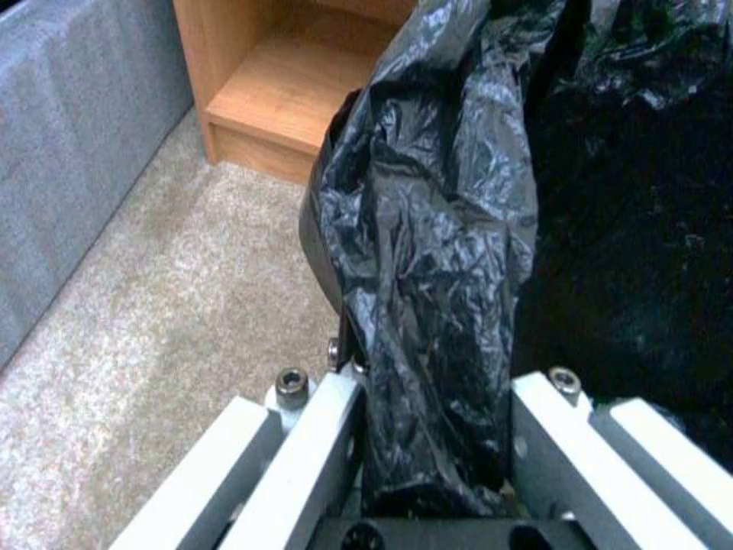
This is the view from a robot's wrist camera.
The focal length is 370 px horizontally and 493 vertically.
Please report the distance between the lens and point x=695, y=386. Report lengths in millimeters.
about 202 mm

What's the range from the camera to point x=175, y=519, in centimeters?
about 6.7 cm

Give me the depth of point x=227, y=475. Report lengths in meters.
about 0.076 m

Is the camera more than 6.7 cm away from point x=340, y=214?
yes

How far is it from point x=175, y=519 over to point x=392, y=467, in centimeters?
about 4.5 cm

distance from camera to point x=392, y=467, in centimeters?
about 8.7 cm

